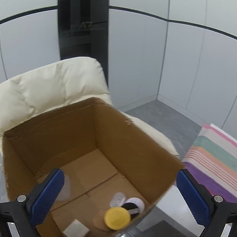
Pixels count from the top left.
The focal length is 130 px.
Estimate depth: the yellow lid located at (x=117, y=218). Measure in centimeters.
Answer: Approximately 22.7cm
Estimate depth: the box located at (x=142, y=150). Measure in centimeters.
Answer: Approximately 28.2cm
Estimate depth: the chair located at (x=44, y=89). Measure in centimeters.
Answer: Approximately 43.5cm
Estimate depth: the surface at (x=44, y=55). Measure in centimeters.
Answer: Approximately 67.2cm
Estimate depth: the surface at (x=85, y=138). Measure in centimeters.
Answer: Approximately 43.2cm
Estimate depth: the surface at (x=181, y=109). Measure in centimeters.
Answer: Approximately 143.3cm
